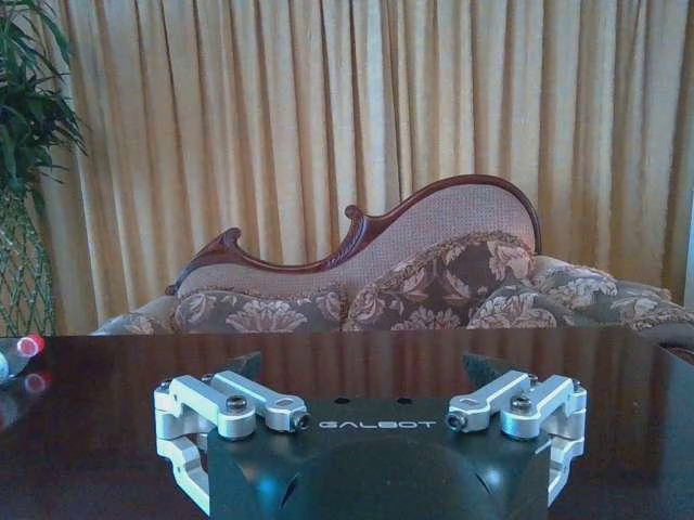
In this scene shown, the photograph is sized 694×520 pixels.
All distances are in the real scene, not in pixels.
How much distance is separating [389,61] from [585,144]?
3.815ft

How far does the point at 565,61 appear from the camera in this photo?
2235 mm

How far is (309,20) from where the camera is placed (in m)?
2.277

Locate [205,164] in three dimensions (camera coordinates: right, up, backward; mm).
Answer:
(-796, 570, -2461)

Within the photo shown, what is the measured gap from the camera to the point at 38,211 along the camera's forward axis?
2.069 metres

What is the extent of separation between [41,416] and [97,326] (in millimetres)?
2421

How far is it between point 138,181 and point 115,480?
2432mm

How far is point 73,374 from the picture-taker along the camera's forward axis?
2.085 feet

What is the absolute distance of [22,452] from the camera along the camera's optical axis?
0.448 m

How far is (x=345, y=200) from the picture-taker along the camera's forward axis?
2.397 meters

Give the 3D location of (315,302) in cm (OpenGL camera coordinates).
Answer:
(-11.3, -16.9, -175.7)

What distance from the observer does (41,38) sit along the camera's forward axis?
230.0 cm

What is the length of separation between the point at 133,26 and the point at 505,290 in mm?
2426

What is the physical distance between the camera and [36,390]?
58.5 centimetres

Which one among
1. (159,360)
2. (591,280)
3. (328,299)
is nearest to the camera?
(159,360)

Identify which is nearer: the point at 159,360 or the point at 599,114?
the point at 159,360

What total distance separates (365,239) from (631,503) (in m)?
1.612

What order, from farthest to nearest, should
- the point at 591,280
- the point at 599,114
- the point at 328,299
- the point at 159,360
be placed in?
the point at 599,114 > the point at 328,299 > the point at 591,280 > the point at 159,360

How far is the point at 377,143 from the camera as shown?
230.8 cm

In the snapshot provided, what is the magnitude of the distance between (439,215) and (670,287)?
1557 millimetres

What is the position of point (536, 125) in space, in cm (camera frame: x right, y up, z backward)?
(105.4, 74.5, -229.1)

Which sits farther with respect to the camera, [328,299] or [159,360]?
[328,299]

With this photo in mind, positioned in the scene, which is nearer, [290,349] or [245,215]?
[290,349]
